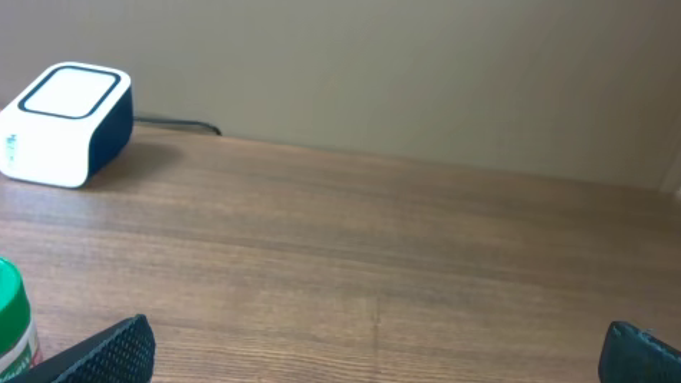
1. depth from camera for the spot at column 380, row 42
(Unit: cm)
58cm.
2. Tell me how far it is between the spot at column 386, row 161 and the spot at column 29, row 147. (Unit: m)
0.40m.
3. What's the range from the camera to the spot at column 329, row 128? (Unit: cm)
63cm.
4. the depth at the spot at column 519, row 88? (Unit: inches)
24in.
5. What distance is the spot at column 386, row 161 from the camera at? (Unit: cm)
63cm.
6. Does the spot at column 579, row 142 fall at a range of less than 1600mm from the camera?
Yes.
